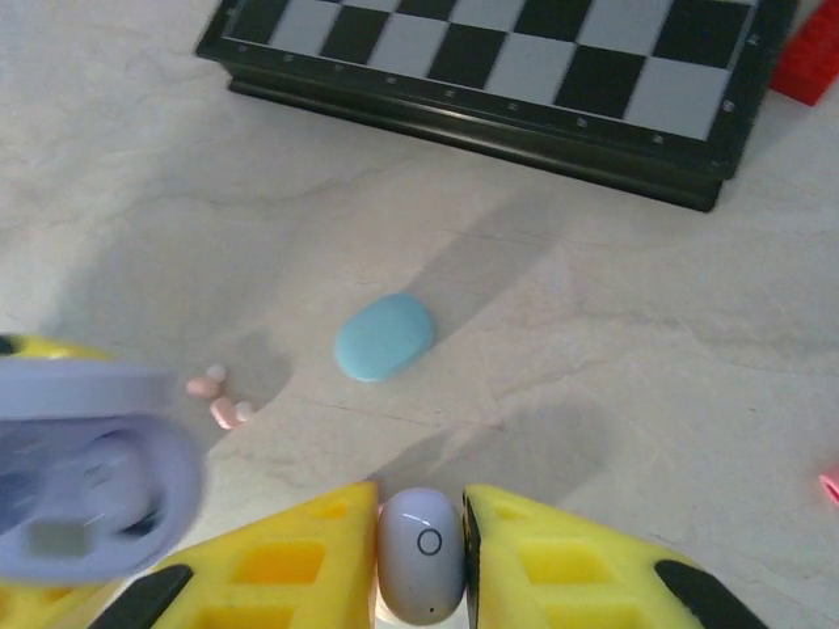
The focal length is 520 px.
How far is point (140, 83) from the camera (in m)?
0.433
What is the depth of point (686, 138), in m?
0.259
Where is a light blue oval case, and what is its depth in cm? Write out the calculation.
Location: (388, 334)
Edge pixels: (341, 366), (426, 310)
Apparent span = √((426 − 341)² + (366 − 310)²) = 102 px
Actual span ≈ 5.9 cm
Depth = focal length × actual span ÷ apparent span = 520 × 5.9 ÷ 102 = 30.1 cm
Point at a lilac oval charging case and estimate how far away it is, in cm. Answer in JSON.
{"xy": [102, 475], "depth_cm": 11.4}
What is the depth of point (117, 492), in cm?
11.4
